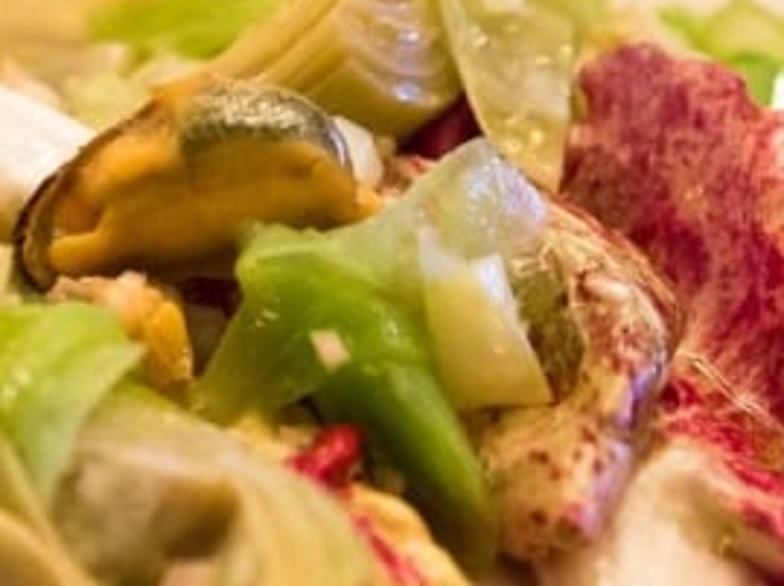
(1) Tell me the distance between the seafood salad at (214, 368) and the cooked mussel at (187, 182). (Unit: mm)
Solution: 21
(2) What does the cooked mussel at (187, 182) measure lengthwise? (Unit: mm)
Solution: 37
(3) How wide must the gripper open to fit around the cooked mussel at (187, 182)? (Unit: mm)
Solution: 20
